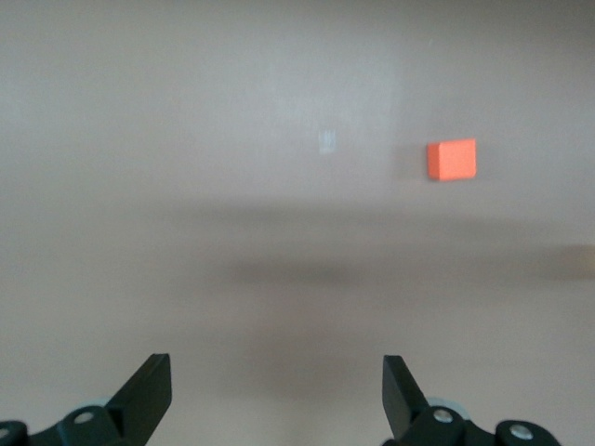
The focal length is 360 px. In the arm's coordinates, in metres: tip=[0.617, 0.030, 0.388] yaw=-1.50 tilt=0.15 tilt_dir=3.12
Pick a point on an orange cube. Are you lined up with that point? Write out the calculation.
Orange cube: pixel (451, 158)
Where the gripper would land: (296, 207)
Gap right in the image: about 0.213 m
Gap up in the image: about 0.072 m
Image right, in the arm's axes = (cos(yaw), sin(yaw)) = (cos(-1.50), sin(-1.50)) = (0.071, -0.997)
Image up, in the arm's axes = (-sin(yaw), cos(yaw)) = (0.997, 0.071)
Move = gap right * image right + gap up * image up = 0.213 * (0.071, -0.997) + 0.072 * (0.997, 0.071) = (0.087, -0.207) m
New position = tip + move = (0.617, 0.030) + (0.087, -0.207) = (0.704, -0.177) m
Distance to move = sqrt(0.087^2 + (-0.207)^2) = 0.225 m
Lined up (within 0.02 m)? 0.225 >= 0.02, so no
